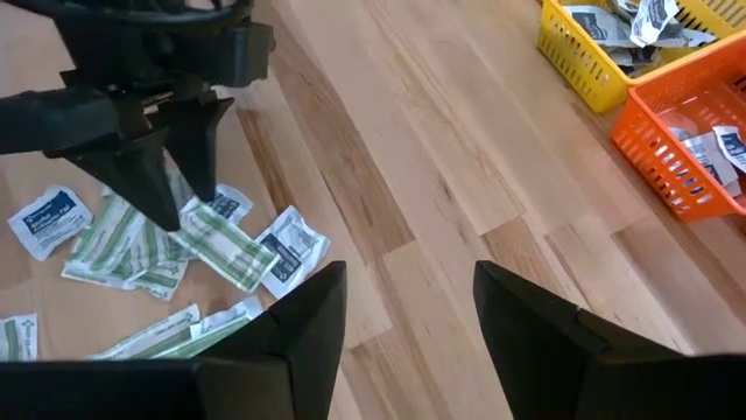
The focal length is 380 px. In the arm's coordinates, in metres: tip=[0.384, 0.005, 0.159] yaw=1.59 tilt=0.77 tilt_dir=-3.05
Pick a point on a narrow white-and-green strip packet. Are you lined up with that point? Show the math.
Narrow white-and-green strip packet: pixel (167, 333)
Where the gripper would land, going straight down: (409, 331)
Offset right in the picture ≈ -0.168 m
Offset up in the picture ≈ -0.003 m
Picture right, in the arm's axes = (cos(yaw), sin(yaw)) = (cos(1.59), sin(1.59)) = (-0.019, 1.000)
Picture up, in the arm's axes = (-sin(yaw), cos(yaw)) = (-1.000, -0.019)
Move = offset right × picture right + offset up × picture up = -0.168 × (-0.019, 1.000) + (-0.003) × (-1.000, -0.019) = (0.006, -0.168) m
Goal = tip + move = (0.384, 0.005) + (0.006, -0.168) = (0.390, -0.163) m
Length of the move = √(0.006² + (-0.168)²) = 0.168 m
Lined up (within 0.02 m)? 0.168 ≥ 0.02, so no
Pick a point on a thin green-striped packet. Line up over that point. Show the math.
Thin green-striped packet: pixel (241, 260)
Where the gripper would land, going straight down: (409, 331)
Offset right in the picture ≈ -0.123 m
Offset up in the picture ≈ 0.049 m
Picture right, in the arm's axes = (cos(yaw), sin(yaw)) = (cos(1.59), sin(1.59)) = (-0.019, 1.000)
Picture up, in the arm's axes = (-sin(yaw), cos(yaw)) = (-1.000, -0.019)
Move = offset right × picture right + offset up × picture up = -0.123 × (-0.019, 1.000) + 0.049 × (-1.000, -0.019) = (-0.047, -0.124) m
Goal = tip + move = (0.384, 0.005) + (-0.047, -0.124) = (0.337, -0.119) m
Length of the move = √((-0.047)² + (-0.124)²) = 0.133 m
Lined up before the move (within 0.02 m)? 0.133 ≥ 0.02, so no
